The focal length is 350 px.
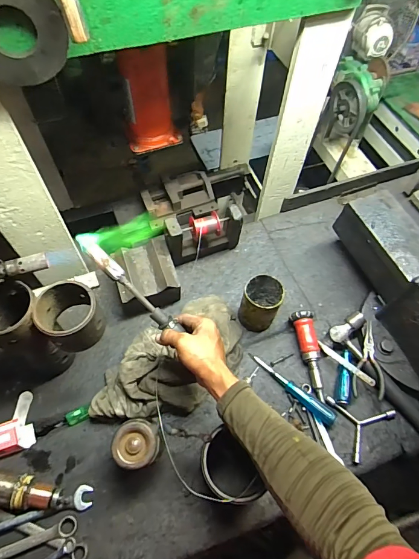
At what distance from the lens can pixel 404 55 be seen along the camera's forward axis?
156.2cm

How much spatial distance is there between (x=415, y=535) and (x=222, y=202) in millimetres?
1453

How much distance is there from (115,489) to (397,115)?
142.6cm

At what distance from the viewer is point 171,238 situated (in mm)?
714

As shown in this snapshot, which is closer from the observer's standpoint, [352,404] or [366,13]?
[352,404]

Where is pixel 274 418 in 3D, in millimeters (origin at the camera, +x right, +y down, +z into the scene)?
(84, 180, 456)

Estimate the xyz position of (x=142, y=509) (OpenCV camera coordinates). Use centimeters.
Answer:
(-11.6, 39.9, 60.9)

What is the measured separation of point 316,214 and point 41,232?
2.250 feet

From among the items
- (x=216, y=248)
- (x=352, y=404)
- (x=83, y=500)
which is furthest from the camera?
(x=216, y=248)

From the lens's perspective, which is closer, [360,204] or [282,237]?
[360,204]

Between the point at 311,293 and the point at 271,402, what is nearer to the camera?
the point at 271,402

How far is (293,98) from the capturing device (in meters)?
0.773

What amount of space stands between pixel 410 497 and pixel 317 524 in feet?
4.414

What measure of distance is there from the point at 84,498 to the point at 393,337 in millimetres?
649

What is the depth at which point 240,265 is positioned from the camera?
2.734 feet

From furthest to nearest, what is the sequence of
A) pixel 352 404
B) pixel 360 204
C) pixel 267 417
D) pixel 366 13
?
pixel 366 13
pixel 360 204
pixel 352 404
pixel 267 417

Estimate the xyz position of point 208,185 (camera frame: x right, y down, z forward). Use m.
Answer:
(-0.003, -0.294, 1.103)

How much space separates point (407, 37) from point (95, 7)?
1595 millimetres

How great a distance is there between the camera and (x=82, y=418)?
65.9 cm

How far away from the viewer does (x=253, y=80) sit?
1.044 metres

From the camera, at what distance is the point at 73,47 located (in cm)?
51.1

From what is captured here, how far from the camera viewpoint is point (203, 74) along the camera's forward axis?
2140mm

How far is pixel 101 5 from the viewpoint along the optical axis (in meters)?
0.484
